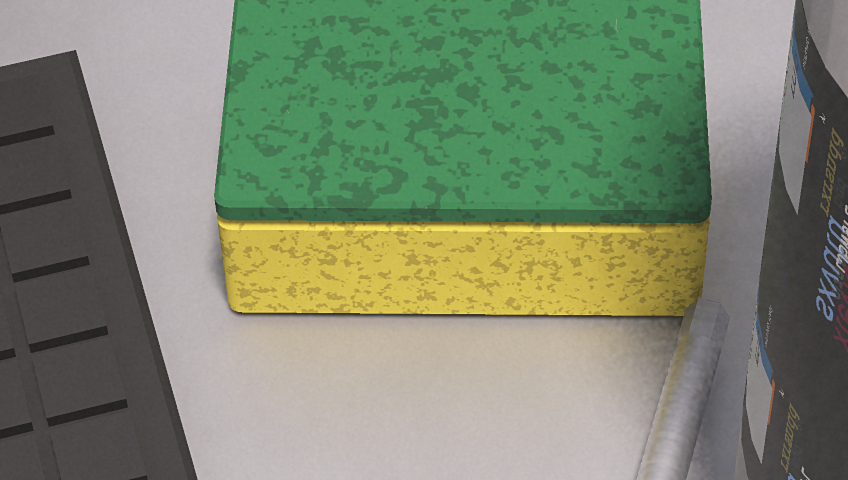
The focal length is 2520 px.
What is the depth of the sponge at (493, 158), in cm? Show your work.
Real size ≈ 9.9 cm
Opposite edges: (218, 158), (709, 158)
Size in pixels = 709 - 218 = 491 px
Depth = focal length · real size / size in pixels = 2520 · 9.9 / 491 = 50.8 cm
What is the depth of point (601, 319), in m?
0.529
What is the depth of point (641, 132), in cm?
51.2
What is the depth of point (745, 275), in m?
0.535
